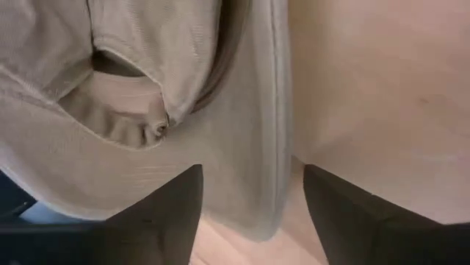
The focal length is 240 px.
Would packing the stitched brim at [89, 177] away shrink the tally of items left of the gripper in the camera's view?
yes

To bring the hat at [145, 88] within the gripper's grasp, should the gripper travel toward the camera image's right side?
no

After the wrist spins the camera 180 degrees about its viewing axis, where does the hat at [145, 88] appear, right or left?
right

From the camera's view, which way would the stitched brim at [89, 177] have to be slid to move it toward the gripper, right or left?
right

